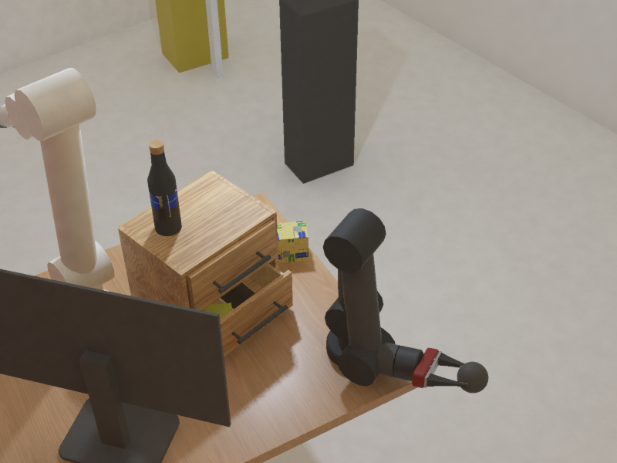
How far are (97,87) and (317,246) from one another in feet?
5.09

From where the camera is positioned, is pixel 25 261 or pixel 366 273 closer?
pixel 366 273

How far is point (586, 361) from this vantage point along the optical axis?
10.457 ft

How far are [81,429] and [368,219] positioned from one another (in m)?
0.76

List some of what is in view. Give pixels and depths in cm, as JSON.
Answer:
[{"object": "monitor", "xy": [114, 364], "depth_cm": 179.4}, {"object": "bottle", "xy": [163, 192], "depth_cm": 196.6}]

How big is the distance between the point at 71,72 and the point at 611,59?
290.0 cm

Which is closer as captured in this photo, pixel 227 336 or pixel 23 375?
pixel 23 375

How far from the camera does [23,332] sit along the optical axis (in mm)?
1809

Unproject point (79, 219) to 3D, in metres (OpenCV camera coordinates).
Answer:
(-0.482, -0.025, 1.948)

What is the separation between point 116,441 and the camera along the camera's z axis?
6.321ft

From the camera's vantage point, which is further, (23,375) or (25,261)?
(25,261)

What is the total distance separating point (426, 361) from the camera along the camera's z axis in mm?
2000

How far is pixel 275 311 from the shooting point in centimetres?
219.1

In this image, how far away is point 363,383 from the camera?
204.0 cm

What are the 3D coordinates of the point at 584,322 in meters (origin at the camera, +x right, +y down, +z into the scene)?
(0.991, 0.327, 3.320)

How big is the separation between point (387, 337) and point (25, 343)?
0.77 meters

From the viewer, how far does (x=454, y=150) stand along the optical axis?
4087mm

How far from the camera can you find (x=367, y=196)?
3.85 meters
